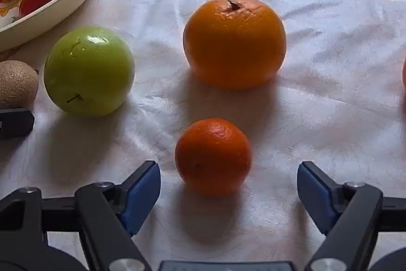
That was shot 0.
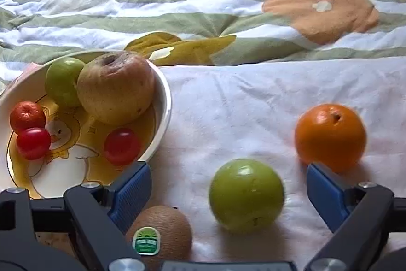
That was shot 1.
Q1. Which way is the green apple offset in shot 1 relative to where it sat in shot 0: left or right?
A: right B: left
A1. A: right

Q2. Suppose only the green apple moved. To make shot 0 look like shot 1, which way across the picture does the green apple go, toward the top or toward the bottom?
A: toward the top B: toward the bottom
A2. B: toward the bottom

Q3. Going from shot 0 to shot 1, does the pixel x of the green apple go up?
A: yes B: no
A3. A: yes

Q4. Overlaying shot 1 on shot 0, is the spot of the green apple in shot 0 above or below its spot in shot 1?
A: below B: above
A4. B: above

